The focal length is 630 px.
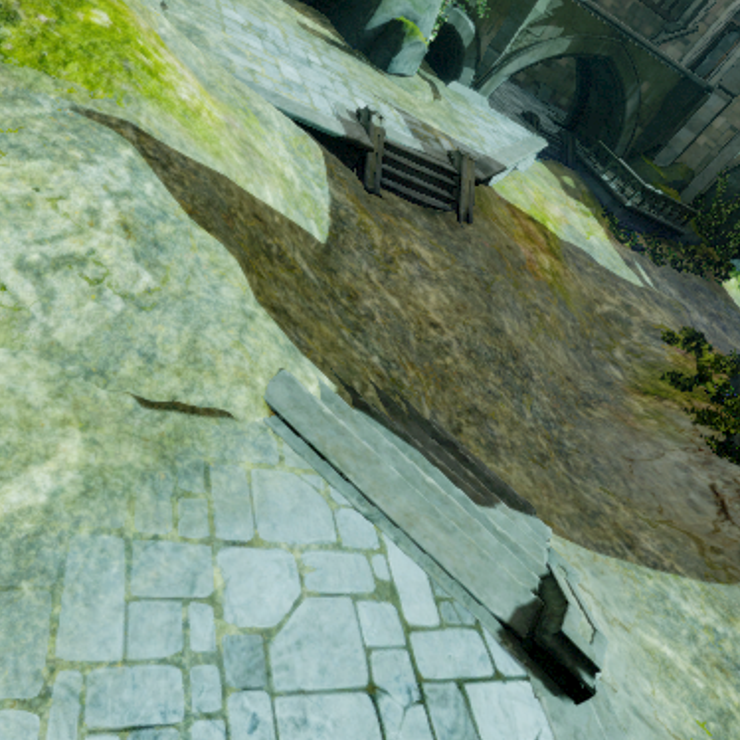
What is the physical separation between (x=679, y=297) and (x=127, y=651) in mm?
24931

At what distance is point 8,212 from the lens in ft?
19.5

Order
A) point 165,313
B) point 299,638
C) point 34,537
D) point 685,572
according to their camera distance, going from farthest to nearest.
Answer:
1. point 685,572
2. point 165,313
3. point 299,638
4. point 34,537

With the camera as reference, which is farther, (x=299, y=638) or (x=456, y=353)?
(x=456, y=353)

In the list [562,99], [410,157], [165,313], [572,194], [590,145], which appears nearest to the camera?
[165,313]

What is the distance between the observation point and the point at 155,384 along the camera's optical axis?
6.11 metres

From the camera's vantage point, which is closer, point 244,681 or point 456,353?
point 244,681

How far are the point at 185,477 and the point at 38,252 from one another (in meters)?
2.68

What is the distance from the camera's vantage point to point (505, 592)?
22.5 feet

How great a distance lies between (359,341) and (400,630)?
4.93 metres

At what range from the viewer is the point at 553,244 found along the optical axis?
20.0m

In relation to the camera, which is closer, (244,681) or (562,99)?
(244,681)

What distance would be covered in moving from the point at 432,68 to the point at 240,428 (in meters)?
22.8

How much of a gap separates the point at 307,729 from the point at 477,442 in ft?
20.1

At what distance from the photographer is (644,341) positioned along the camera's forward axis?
19593mm

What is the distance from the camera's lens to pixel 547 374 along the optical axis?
45.8ft

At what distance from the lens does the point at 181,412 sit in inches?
241

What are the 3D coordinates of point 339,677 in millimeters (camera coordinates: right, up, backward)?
(-268, -2400, -5283)

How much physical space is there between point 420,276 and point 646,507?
19.7 ft

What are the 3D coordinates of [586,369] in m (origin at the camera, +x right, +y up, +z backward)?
(5.36, 0.12, -16.33)

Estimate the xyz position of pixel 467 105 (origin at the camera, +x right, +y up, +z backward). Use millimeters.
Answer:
(3650, 10055, -23325)

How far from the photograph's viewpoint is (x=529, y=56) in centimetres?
2402

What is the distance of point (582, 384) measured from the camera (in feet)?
49.9
